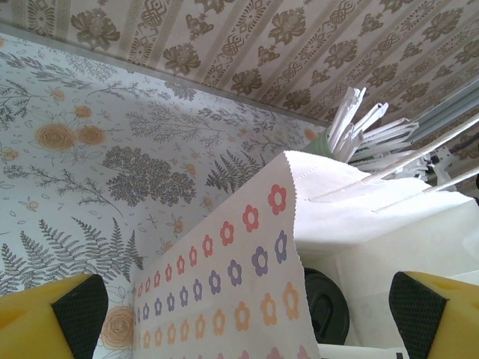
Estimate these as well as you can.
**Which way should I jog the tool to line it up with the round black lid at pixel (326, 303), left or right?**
right

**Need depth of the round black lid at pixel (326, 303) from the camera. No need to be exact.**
~30 centimetres

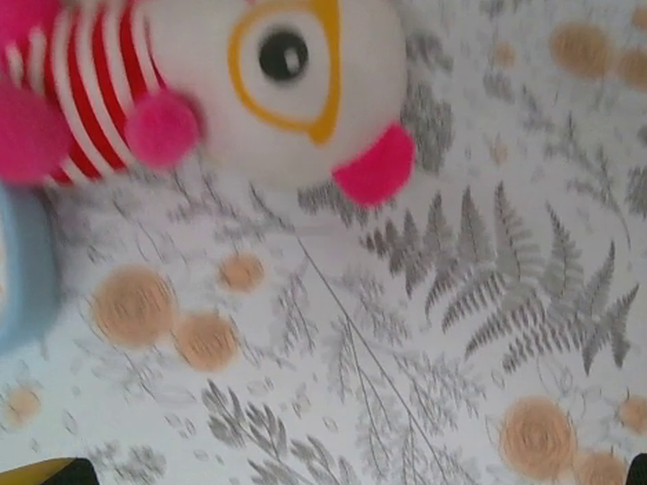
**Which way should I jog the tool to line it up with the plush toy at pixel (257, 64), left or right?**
left

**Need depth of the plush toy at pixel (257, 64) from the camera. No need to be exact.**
~21 centimetres

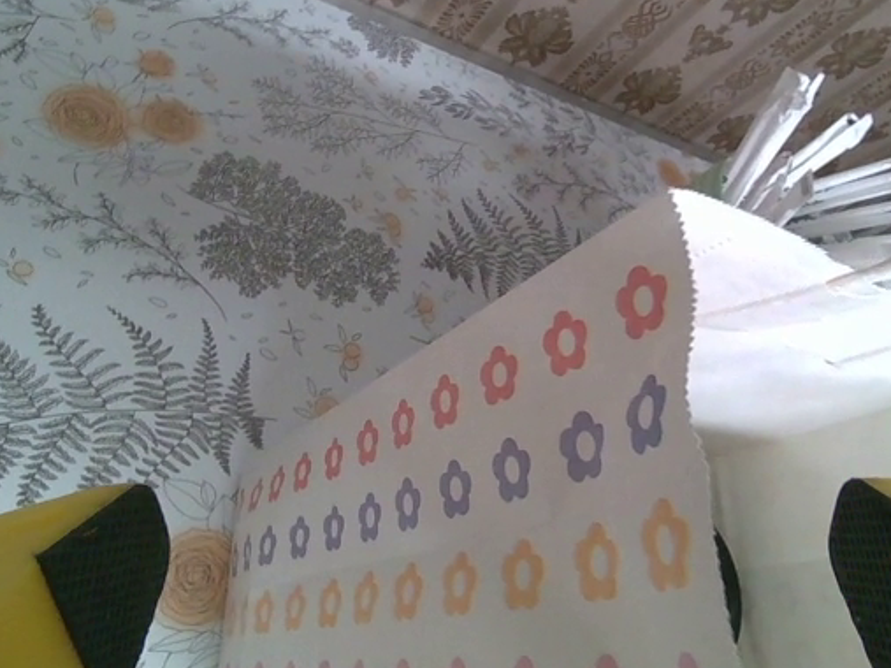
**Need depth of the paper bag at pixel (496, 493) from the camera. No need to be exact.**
~16 centimetres

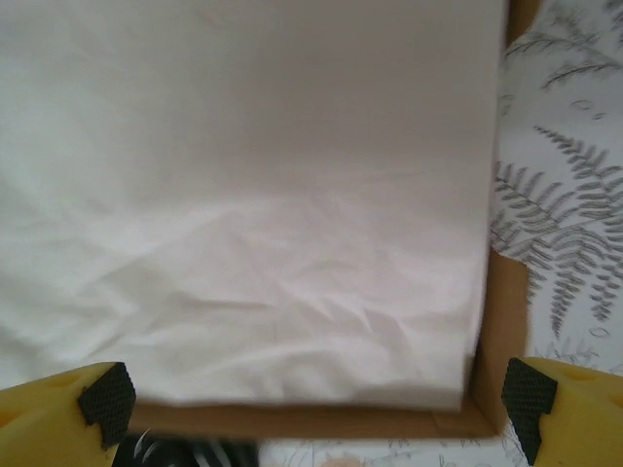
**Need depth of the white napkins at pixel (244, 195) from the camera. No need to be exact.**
~14 centimetres

